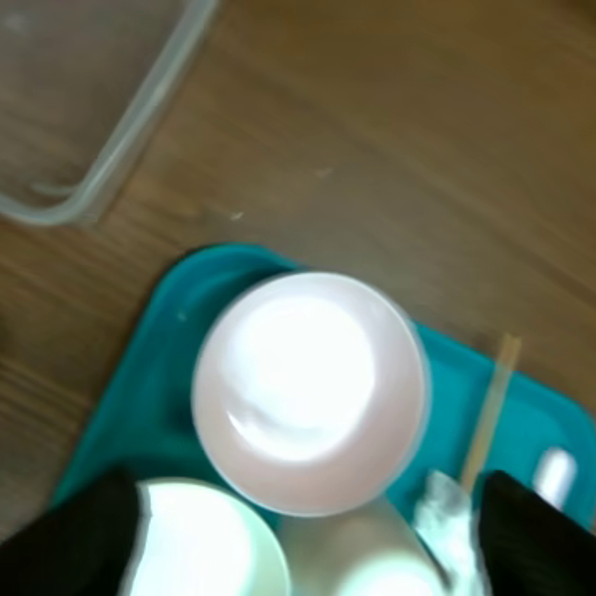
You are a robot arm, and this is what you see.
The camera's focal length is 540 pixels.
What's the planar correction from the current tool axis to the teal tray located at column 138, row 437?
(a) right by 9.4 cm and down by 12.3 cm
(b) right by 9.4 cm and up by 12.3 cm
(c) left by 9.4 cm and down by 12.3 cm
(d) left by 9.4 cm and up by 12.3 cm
(c) left by 9.4 cm and down by 12.3 cm

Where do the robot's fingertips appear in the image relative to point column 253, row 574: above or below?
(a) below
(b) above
(b) above

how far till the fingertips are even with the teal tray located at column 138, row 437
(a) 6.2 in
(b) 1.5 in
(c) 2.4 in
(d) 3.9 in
(a) 6.2 in

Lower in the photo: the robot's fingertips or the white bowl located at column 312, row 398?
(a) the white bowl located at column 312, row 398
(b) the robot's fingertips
(b) the robot's fingertips

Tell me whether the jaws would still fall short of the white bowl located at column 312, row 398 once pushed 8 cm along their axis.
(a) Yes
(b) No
(a) Yes

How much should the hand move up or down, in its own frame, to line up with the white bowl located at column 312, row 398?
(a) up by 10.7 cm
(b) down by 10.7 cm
(b) down by 10.7 cm

